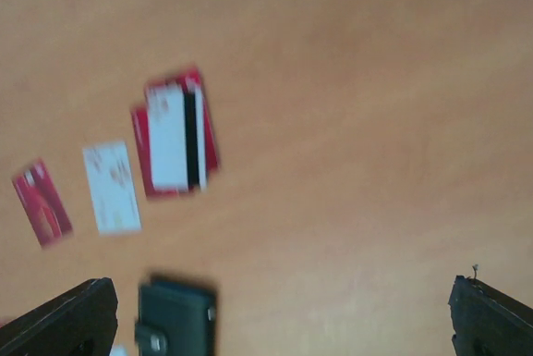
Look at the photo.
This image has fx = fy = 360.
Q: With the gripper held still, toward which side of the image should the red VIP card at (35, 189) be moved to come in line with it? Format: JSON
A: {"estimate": "right"}
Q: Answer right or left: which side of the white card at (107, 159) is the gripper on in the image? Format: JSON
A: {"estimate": "right"}
